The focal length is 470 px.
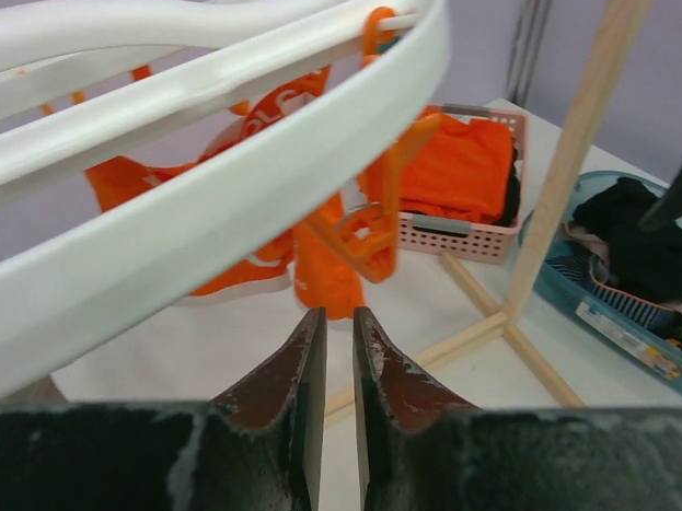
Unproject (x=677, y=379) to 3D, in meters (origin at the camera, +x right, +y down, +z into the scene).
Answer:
(0.379, 0.140, 0.525)

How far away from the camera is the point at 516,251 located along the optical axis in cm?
70.3

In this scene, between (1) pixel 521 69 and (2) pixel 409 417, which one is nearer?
(2) pixel 409 417

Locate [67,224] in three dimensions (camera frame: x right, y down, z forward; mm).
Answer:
(-335, -38, 577)

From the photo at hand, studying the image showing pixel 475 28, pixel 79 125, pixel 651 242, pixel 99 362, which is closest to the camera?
pixel 79 125

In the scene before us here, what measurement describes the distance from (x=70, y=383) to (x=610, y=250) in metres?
0.71

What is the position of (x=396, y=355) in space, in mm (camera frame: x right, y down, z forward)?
(12, 21, 101)

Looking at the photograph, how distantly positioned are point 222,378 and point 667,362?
518mm

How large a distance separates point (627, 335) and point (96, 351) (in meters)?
0.66

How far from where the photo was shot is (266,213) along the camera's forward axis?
0.280 ft

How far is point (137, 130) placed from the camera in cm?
13.5

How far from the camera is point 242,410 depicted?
72mm

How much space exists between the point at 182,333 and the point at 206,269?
597 mm

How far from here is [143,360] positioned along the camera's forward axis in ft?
2.02

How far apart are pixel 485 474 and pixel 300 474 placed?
4.7cm

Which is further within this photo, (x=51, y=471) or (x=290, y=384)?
(x=290, y=384)

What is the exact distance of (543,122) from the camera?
0.92 metres

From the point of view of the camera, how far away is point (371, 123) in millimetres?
94

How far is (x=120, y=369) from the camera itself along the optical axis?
60.8 centimetres

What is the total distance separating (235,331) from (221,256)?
0.57 metres

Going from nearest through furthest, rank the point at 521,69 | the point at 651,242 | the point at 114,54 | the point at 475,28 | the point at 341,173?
the point at 341,173
the point at 114,54
the point at 651,242
the point at 475,28
the point at 521,69

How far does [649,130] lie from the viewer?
31.99 inches

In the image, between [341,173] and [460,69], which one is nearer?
[341,173]
